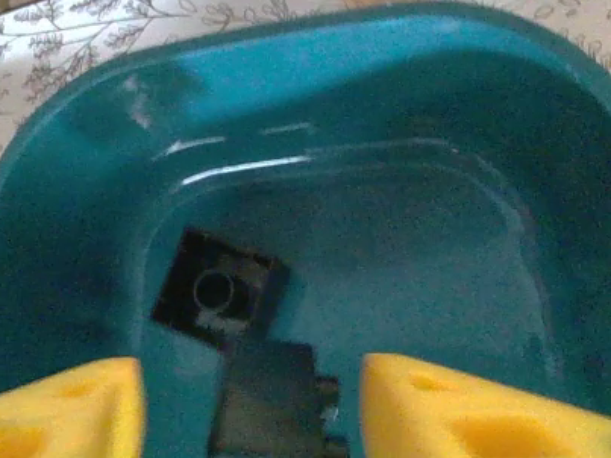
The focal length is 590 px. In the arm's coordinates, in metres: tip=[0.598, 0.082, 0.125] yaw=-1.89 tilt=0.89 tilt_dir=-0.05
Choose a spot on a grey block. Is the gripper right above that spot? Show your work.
Grey block: pixel (272, 413)
Spot straight below the gripper: (256, 386)
Offset right in the picture ≈ 0.002 m
Offset up in the picture ≈ -0.003 m
Picture right, in the arm's axes = (cos(yaw), sin(yaw)) = (cos(-1.89), sin(-1.89)) = (-0.314, -0.949)
Picture up, in the arm's axes = (-sin(yaw), cos(yaw)) = (0.949, -0.314)
Move = offset right × picture right + offset up × picture up = 0.002 × (-0.314, -0.949) + (-0.003) × (0.949, -0.314) = (-0.003, -0.001) m
New position = tip + move = (0.598, 0.082) + (-0.003, -0.001) = (0.595, 0.081) m
Length of the move = √((-0.003)² + (-0.001)²) = 0.003 m
Lined up (within 0.02 m)? 0.003 < 0.02, so yes
